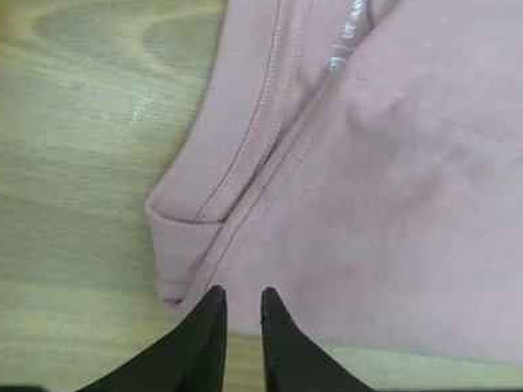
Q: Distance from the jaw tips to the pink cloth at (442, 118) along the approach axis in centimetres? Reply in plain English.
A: Looks like 6.5 centimeters.
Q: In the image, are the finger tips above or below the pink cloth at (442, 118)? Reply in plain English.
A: In the image, the finger tips are below the pink cloth at (442, 118).
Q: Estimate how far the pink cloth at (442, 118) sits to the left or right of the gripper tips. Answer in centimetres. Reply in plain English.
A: It's 6.8 centimeters right.
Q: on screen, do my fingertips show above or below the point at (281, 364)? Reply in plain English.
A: The fingertips appear above the point at (281, 364) in the camera image.
